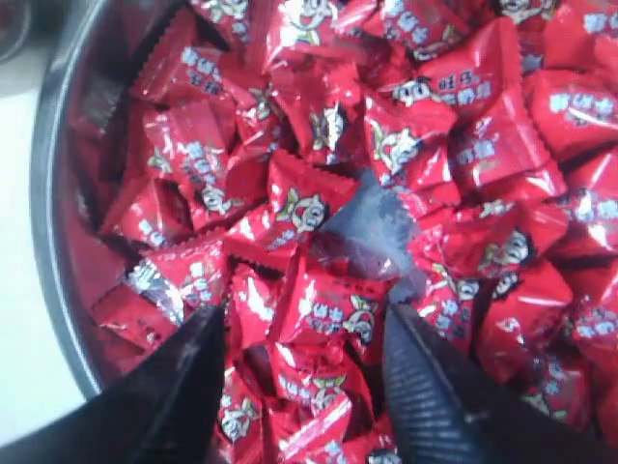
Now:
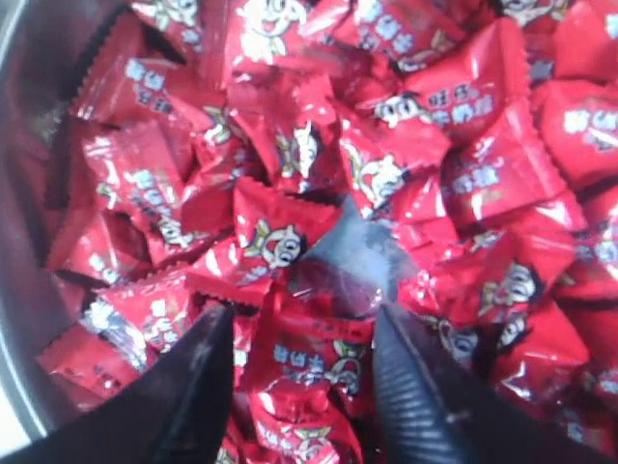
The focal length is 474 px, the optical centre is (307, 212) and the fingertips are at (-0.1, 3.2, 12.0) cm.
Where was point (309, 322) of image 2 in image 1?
[329, 281]
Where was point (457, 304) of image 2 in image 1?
[462, 259]
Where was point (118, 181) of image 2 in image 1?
[172, 151]
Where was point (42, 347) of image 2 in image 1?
[93, 303]
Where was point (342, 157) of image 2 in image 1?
[365, 131]
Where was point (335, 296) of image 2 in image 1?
[351, 261]
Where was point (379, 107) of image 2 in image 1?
[397, 90]
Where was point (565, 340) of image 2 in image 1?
[550, 287]
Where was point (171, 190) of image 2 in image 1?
[217, 161]
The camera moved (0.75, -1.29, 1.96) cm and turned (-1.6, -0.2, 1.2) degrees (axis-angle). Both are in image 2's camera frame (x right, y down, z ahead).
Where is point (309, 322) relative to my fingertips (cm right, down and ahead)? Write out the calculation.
In image 1: (329, 281)
Lens distortion: small
Without the rotation = (329, 281) rotated by (1.6, 0.2, -1.2) degrees = (332, 267)
Parallax in y = 267 − 322 = -55 px
Pixels from centre = 267 − 212 = 55 px
Depth = (focal length × move down − pixels from centre × move ahead) / parallax = (474 × (-1.29) − 55 × 1.96) / (-55) = (-611.46 − 107.8) / (-55) = -719.26 / (-55) = 13.1 cm
Right of the camera = (x − centre x) × depth / focal length = (309 − 307) × 13.1 / 474 = 0.1 cm
Down from the camera = (y − centre y) × depth / focal length = (322 − 212) × 13.1 / 474 = 3.0 cm
Offset = (right, down, depth) − fingertips = (0.1, 3.0, 13.1) − (-0.1, 3.2, 12.0) = (0.2, -0.2, 1.1) cm
If I closed now, would that point be between the fingertips? maybe
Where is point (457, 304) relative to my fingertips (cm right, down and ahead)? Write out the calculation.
In image 1: (462, 259)
Lens distortion: small
Without the rotation = (462, 259) rotated by (1.6, 0.2, -1.2) degrees = (464, 242)
Parallax in y = 242 − 304 = -62 px
Pixels from centre = 242 − 212 = 30 px
Depth = (focal length × move down − pixels from centre × move ahead) / parallax = (474 × (-1.29) − 30 × 1.96) / (-62) = (-611.46 − 58.8) / (-62) = -670.26 / (-62) = 10.8 cm
Right of the camera = (x − centre x) × depth / focal length = (457 − 307) × 10.8 / 474 = 3.4 cm
Down from the camera = (y − centre y) × depth / focal length = (304 − 212) × 10.8 / 474 = 2.1 cm
Offset = (right, down, depth) − fingertips = (3.4, 2.1, 10.8) − (-0.1, 3.2, 12.0) = (3.5, -1.1, -1.2) cm
If I closed now, would that point be between the fingertips? maybe
